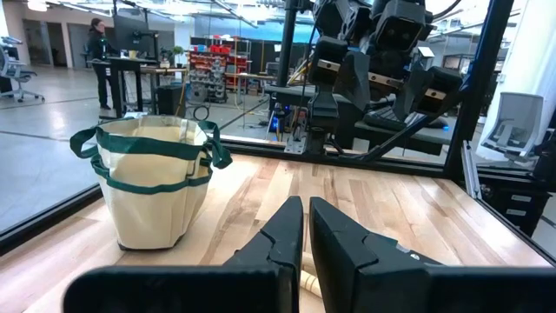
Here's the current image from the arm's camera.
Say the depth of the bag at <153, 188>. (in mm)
332 millimeters
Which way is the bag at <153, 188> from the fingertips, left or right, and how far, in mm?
162 millimeters left
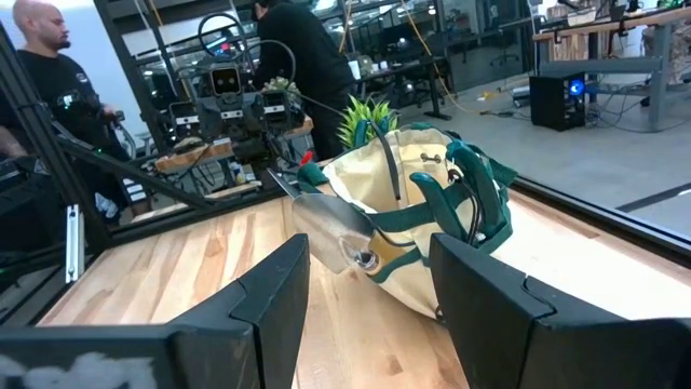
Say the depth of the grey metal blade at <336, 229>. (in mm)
234 millimeters
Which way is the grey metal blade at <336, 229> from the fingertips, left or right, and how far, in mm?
16 millimeters left
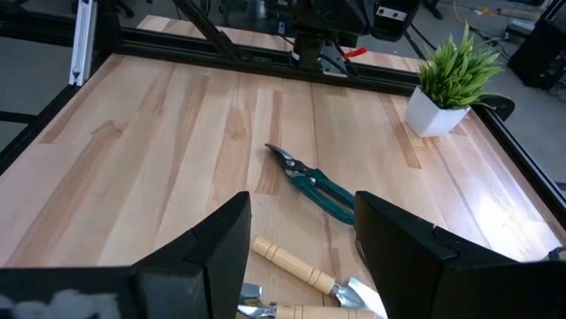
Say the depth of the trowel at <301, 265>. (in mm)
290 millimeters
